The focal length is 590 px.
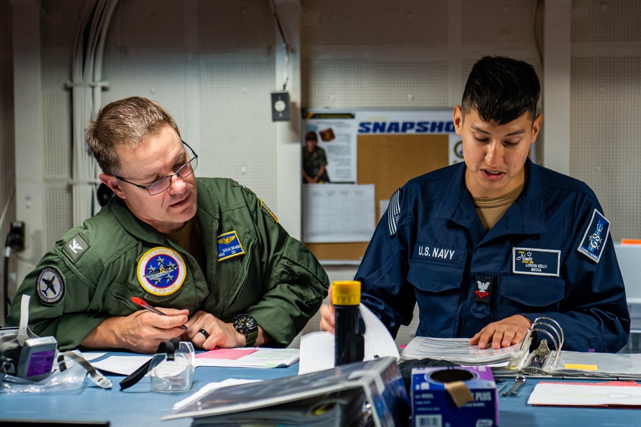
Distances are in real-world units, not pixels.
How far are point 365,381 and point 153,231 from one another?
4.15 ft

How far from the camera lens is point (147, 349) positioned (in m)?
1.82

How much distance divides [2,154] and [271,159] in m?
1.67

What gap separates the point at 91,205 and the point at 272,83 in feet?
4.29

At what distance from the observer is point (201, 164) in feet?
11.7

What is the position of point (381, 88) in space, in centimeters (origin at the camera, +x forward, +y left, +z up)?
(352, -36, 74)

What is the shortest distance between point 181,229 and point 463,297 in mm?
1001

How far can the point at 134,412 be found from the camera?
1268 millimetres

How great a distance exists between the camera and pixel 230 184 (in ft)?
7.49

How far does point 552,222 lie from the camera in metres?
1.86

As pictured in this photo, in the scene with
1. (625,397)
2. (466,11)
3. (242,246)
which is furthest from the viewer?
(466,11)

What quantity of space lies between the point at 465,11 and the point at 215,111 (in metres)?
1.58

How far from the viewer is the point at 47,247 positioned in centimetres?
361

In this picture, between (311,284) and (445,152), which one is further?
(445,152)

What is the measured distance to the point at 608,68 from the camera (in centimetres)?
341

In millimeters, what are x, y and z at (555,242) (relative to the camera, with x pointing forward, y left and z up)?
(1835, -728, -91)

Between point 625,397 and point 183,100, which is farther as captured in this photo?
point 183,100

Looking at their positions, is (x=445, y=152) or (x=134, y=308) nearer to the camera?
(x=134, y=308)

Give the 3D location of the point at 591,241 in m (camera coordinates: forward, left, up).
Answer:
(1.83, -0.84, -0.09)

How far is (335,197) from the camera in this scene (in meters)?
3.55

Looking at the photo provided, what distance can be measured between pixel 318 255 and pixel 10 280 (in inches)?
74.2

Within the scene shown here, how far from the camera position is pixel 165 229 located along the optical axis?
2.06 m

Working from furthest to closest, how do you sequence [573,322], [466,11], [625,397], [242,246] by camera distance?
1. [466,11]
2. [242,246]
3. [573,322]
4. [625,397]
